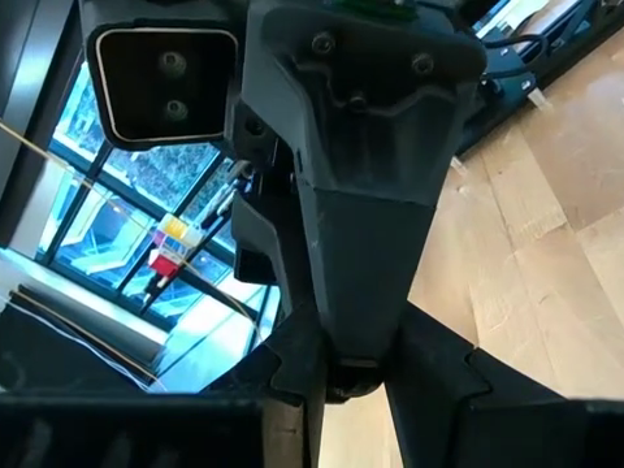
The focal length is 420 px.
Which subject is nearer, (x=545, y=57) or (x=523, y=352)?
(x=523, y=352)

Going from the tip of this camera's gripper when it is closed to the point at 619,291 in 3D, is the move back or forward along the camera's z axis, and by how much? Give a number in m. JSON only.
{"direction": "forward", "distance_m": 0.147}

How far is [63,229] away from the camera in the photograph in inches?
154.18

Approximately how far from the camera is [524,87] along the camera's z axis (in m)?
0.436

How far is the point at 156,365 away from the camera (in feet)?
14.018

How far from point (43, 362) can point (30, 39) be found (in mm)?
2576

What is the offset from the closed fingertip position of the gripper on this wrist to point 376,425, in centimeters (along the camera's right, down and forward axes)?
(4.4, 14.6, 25.1)

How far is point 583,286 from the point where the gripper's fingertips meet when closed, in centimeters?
24.1

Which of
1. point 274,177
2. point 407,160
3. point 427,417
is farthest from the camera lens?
point 274,177

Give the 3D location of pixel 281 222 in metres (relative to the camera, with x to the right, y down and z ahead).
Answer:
(-0.011, -0.004, 0.154)

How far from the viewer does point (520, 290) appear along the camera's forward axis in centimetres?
31.9

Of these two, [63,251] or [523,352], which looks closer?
[523,352]

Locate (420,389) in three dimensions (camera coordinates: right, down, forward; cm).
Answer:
(1.9, 2.7, 7.1)

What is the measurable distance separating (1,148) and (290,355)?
13.709 ft

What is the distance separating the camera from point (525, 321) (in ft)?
0.984

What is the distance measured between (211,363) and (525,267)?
3.201 metres

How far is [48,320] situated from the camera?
385.4cm

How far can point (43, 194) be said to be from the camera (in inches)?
145.51

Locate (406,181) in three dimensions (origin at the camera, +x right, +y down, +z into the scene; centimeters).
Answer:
(2.1, -1.1, 9.2)

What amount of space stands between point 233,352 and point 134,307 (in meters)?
1.907

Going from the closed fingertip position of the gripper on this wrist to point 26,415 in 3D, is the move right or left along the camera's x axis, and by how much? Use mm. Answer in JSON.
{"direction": "left", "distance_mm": 35}

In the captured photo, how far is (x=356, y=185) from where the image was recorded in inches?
3.56

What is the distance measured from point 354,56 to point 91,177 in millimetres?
4017

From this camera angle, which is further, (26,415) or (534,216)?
(534,216)

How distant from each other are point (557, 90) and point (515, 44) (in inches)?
3.30

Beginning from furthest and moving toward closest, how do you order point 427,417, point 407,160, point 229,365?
point 229,365 > point 407,160 > point 427,417

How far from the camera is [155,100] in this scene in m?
0.156
